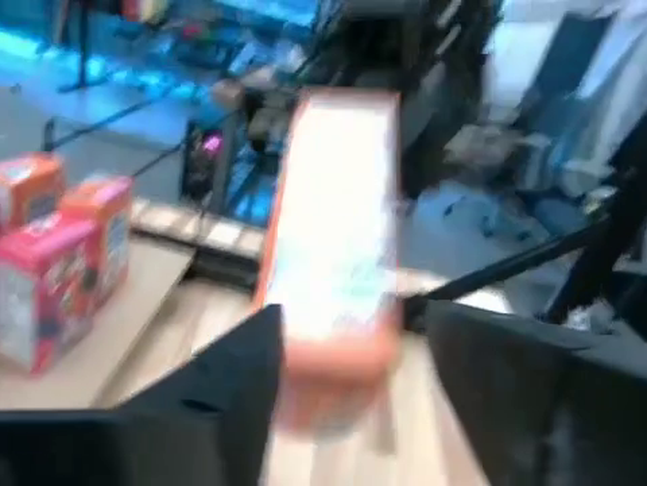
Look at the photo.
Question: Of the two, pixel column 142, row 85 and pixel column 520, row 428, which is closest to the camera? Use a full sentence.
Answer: Comparing how far pixel column 142, row 85 and pixel column 520, row 428 are from the camera, the nearer is pixel column 520, row 428.

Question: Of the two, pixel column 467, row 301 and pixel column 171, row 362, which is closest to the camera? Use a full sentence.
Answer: Comparing how far pixel column 467, row 301 and pixel column 171, row 362 are from the camera, the nearer is pixel column 171, row 362.

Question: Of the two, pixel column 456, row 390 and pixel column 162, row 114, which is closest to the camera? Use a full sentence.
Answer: Comparing how far pixel column 456, row 390 and pixel column 162, row 114 are from the camera, the nearer is pixel column 456, row 390.

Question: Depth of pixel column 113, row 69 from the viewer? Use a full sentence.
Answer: Measured from the camera, pixel column 113, row 69 is 312.8 centimetres away.

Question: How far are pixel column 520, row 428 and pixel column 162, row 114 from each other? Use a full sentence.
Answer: The 3D distance between pixel column 520, row 428 and pixel column 162, row 114 comes to 350.0 centimetres.

